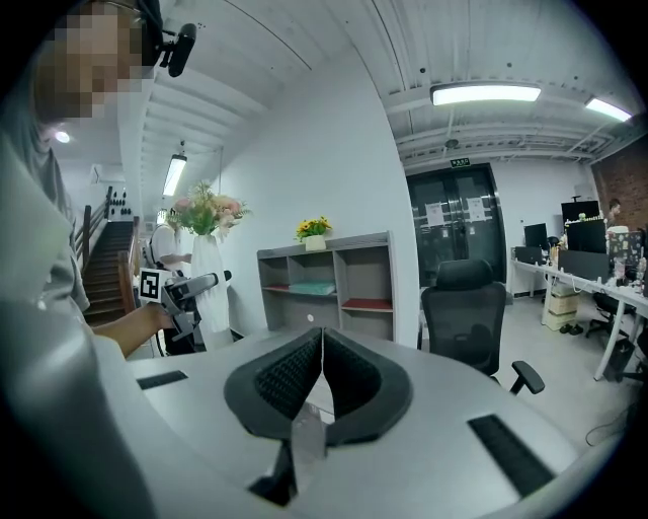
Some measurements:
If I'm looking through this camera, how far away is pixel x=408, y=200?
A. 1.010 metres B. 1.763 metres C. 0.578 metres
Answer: C
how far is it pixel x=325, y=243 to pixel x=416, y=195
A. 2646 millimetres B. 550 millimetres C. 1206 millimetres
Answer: A
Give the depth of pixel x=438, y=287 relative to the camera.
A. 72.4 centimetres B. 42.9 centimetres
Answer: A
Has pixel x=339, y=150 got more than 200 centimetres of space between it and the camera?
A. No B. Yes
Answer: A
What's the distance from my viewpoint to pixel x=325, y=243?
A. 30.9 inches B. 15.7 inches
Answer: A
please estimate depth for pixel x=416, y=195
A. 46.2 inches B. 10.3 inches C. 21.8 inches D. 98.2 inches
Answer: D
